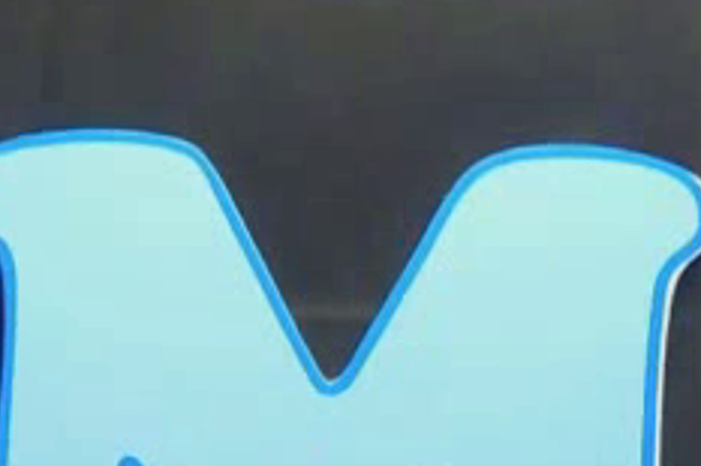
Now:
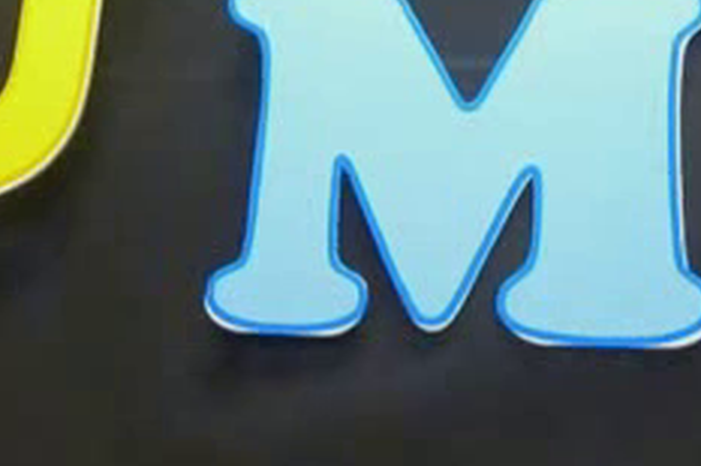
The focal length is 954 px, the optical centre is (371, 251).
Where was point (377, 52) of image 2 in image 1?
[185, 288]
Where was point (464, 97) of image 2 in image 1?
[325, 368]
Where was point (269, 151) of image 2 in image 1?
[15, 442]
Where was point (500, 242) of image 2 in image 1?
out of view
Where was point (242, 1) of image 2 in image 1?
out of view
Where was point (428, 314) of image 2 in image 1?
out of view
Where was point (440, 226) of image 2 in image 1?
out of view
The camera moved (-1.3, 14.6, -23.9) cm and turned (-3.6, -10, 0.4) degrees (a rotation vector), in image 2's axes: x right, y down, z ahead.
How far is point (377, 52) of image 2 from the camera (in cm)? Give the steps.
Match in image 1: (185, 288)
Lens distortion: too large to triangulate
Depth ≈ 63.8 cm
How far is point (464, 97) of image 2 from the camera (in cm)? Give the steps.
Match in image 1: (325, 368)
Lens distortion: too large to triangulate
Depth ≈ 62.8 cm
